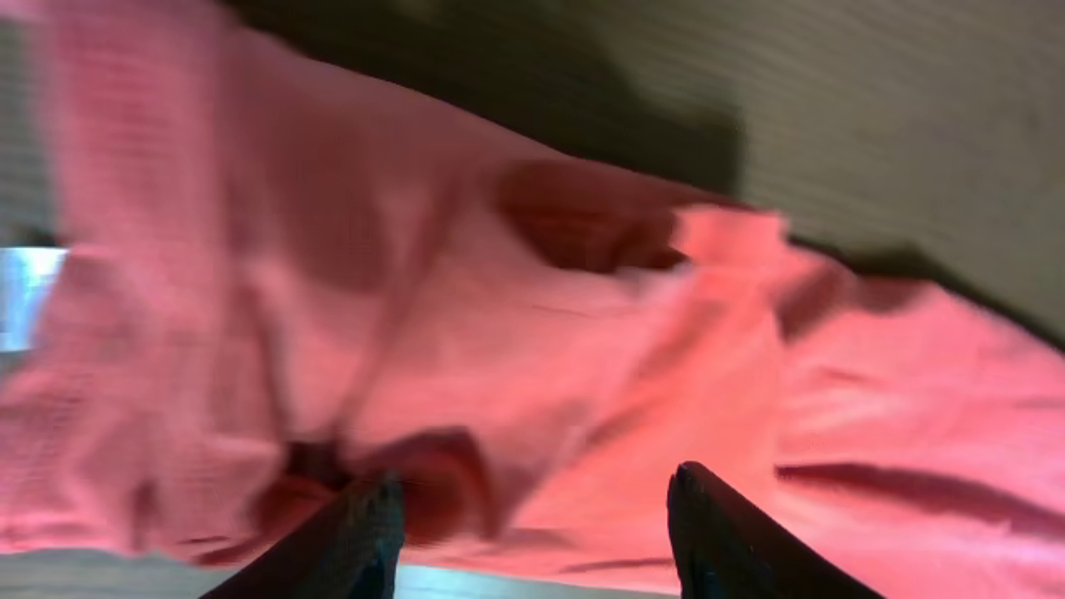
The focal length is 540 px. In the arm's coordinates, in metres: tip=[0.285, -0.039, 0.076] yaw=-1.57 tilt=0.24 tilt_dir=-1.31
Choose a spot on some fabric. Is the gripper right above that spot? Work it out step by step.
Fabric: pixel (368, 280)
Where the gripper would land: (489, 359)
Gap right in the image ≈ -0.028 m
Gap up in the image ≈ 0.023 m
Image right, in the arm's axes = (cos(yaw), sin(yaw)) = (cos(-1.57), sin(-1.57)) = (0.001, -1.000)
Image up, in the arm's axes = (-sin(yaw), cos(yaw)) = (1.000, 0.001)
Move = gap right × image right + gap up × image up = -0.028 × (0.001, -1.000) + 0.023 × (1.000, 0.001) = (0.023, 0.028) m
Target = tip + move = (0.285, -0.039) + (0.023, 0.028) = (0.308, -0.011) m
Length of the move = √(0.023² + 0.028²) = 0.036 m
Lined up (within 0.02 m)? 0.036 ≥ 0.02, so no
